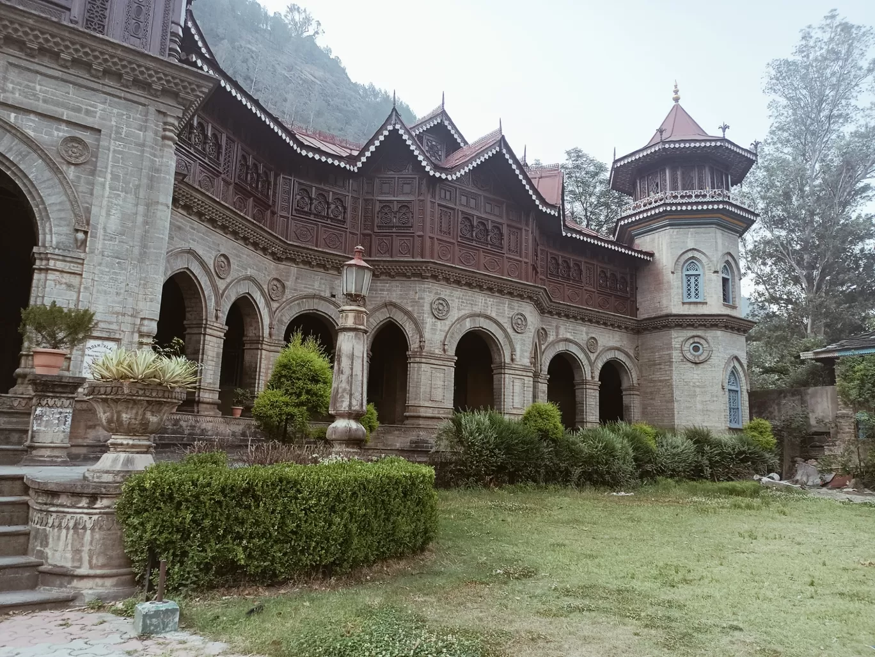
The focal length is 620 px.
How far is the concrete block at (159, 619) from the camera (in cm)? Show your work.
Opposite edges: (134, 617), (179, 617)
Actual size ≈ 31.0 cm
Apparent size = 179 − 134 = 45 px
Depth = focal length × actual size ÷ apparent size = 620 × 31.0 ÷ 45 = 427.1 cm
